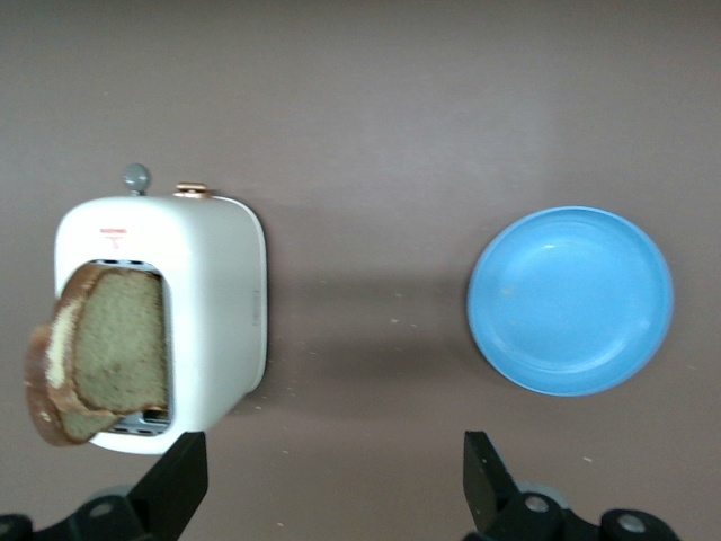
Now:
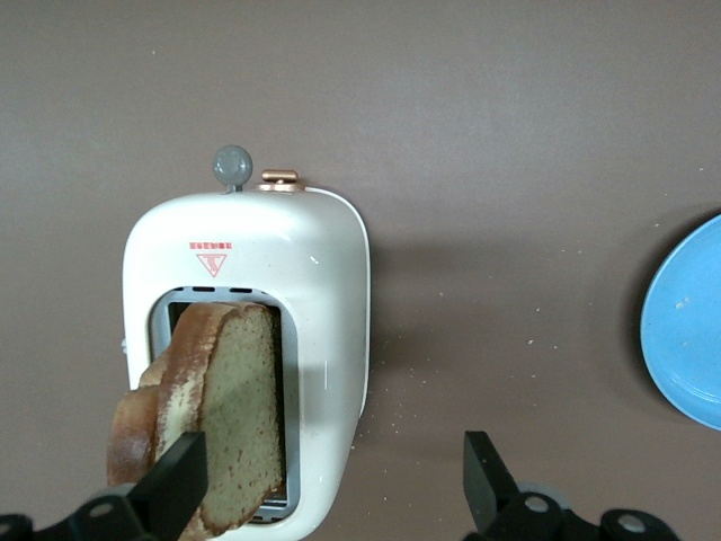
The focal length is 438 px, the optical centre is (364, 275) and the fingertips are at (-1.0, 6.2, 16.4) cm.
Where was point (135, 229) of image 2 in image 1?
[64, 219]
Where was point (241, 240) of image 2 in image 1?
[134, 227]
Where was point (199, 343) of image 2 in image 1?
[81, 283]
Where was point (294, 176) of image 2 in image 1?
[204, 187]
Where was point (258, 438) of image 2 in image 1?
[139, 363]
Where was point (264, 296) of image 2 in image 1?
[151, 267]
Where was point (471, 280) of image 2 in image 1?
[346, 270]
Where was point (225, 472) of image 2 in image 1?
[100, 372]
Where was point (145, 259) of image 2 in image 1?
[71, 240]
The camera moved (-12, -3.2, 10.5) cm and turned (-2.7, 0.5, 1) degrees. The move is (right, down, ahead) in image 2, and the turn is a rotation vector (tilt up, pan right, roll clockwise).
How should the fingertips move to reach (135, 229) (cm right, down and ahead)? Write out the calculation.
Match in image 1: (64, 219)
Lens distortion: small
Corrected for the turn = (64, 219) rotated by (2.7, -0.5, -1) degrees = (55, 203)
Disparity in x = 55 - 135 = -80 px
Pixels from centre = 55 - 364 = -309 px
Depth = (focal length × move right - pixels from centre × move ahead) / disparity = (438 × (-12) - (-309) × 10.5) / (-80) = (-5256 - (-3244.5)) / (-80) = -2011.5 / (-80) = 25.1 cm
Right of the camera = (x - centre x) × depth / focal length = (135 - 364) × 25.1 / 438 = -13.1 cm
Down from the camera = (y - centre y) × depth / focal length = (229 - 275) × 25.1 / 438 = -2.6 cm
From the fingertips = (right, down, depth) - fingertips = (-13.1, -2.6, 25.1) - (-1.0, 6.2, 16.4) = (-12.1, -8.8, 8.7) cm
Between the fingers? no
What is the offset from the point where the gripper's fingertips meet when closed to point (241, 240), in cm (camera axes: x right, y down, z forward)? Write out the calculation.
Match in image 1: (134, 227)
Lens distortion: small
Corrected for the turn = (134, 227) rotated by (2.7, -0.5, -1) degrees = (127, 210)
Disparity in x = 127 - 241 = -114 px
Pixels from centre = 127 - 364 = -237 px
Depth = (focal length × move right - pixels from centre × move ahead) / disparity = (438 × (-12) - (-237) × 10.5) / (-114) = (-5256 - (-2488.5)) / (-114) = -2767.5 / (-114) = 24.3 cm
Right of the camera = (x - centre x) × depth / focal length = (241 - 364) × 24.3 / 438 = -6.8 cm
Down from the camera = (y - centre y) × depth / focal length = (240 - 275) × 24.3 / 438 = -1.9 cm
From the fingertips = (right, down, depth) - fingertips = (-6.8, -1.9, 24.3) - (-1.0, 6.2, 16.4) = (-5.8, -8.1, 7.9) cm
Between the fingers? no
